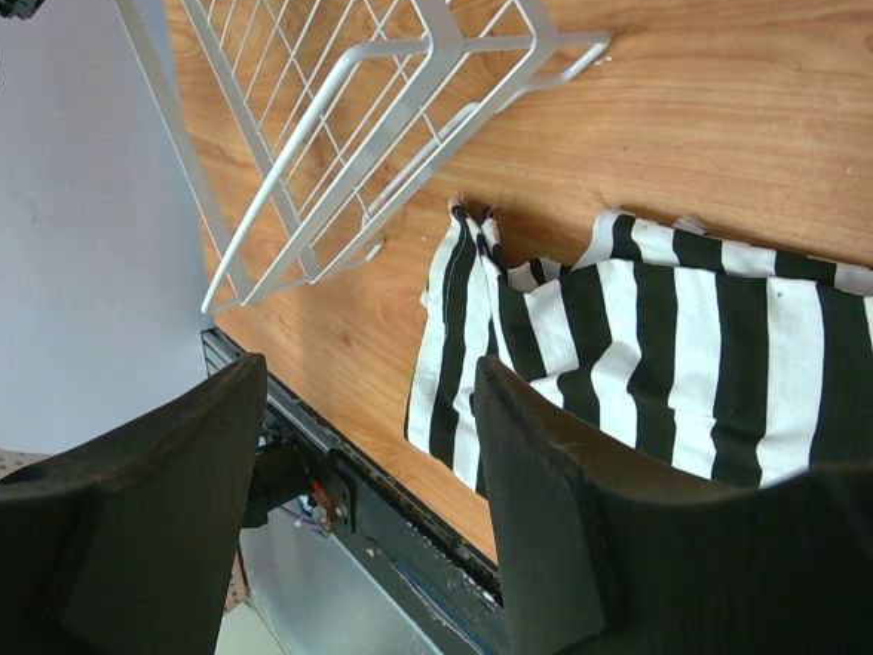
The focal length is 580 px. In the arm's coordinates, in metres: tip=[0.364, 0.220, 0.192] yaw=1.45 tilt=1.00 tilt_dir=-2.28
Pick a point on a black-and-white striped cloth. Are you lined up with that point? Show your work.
Black-and-white striped cloth: pixel (716, 354)
Going straight down, the gripper lands at: (685, 253)
Gap right in the image ≈ 0.021 m
Gap up in the image ≈ -0.039 m
Image right, in the arm's axes = (cos(yaw), sin(yaw)) = (cos(1.45), sin(1.45)) = (0.121, 0.993)
Image up, in the arm's axes = (-sin(yaw), cos(yaw)) = (-0.993, 0.121)
Move = gap right * image right + gap up * image up = 0.021 * (0.121, 0.993) + (-0.039) * (-0.993, 0.121) = (0.041, 0.016) m
Target = tip + move = (0.364, 0.220) + (0.041, 0.016) = (0.405, 0.236) m
Length of the move = sqrt(0.041^2 + 0.016^2) = 0.044 m
Lined up (within 0.02 m)? 0.044 >= 0.02, so no
